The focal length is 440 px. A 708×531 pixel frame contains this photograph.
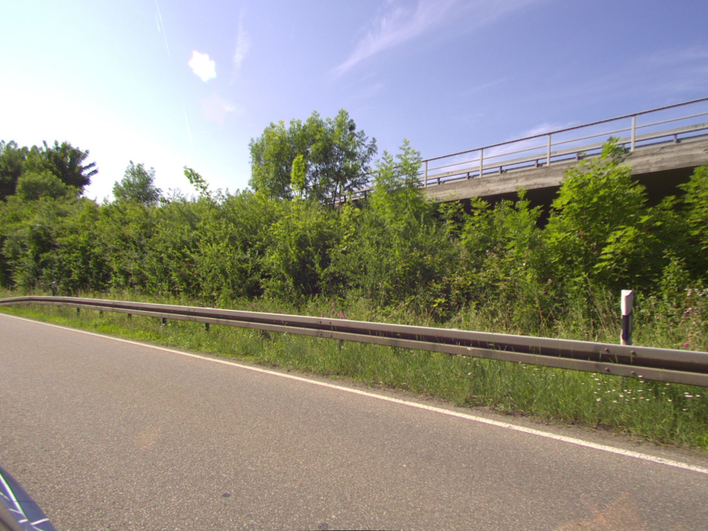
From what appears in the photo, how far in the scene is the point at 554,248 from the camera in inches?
403

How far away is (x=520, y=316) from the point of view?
337 inches

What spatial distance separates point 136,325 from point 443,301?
794cm

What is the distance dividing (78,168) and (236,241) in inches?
1392

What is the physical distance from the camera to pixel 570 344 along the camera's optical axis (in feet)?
23.3

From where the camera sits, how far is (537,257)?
854cm

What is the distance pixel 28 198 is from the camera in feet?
110

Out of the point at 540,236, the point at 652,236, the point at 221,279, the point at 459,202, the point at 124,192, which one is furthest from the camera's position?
the point at 124,192

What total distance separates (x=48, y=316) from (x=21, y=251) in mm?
11395

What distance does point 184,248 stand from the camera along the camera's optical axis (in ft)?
50.6

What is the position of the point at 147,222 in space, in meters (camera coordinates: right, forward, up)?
(-8.51, 18.19, 1.71)

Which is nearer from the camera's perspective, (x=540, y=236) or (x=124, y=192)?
(x=540, y=236)

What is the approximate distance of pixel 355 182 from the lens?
17625 mm

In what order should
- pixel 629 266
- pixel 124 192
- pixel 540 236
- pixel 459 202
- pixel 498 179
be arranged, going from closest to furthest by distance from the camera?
pixel 629 266
pixel 540 236
pixel 498 179
pixel 459 202
pixel 124 192

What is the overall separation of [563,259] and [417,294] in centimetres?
298

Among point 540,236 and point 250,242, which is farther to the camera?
point 250,242

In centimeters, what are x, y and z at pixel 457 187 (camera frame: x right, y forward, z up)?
(382, 1625, 278)

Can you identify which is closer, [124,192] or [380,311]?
[380,311]

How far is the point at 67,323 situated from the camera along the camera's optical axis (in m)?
13.5

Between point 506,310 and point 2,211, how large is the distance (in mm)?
34689

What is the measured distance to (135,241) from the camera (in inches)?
696

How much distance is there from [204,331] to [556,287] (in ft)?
24.0

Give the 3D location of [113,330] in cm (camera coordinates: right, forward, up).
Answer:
(-625, 1148, -164)
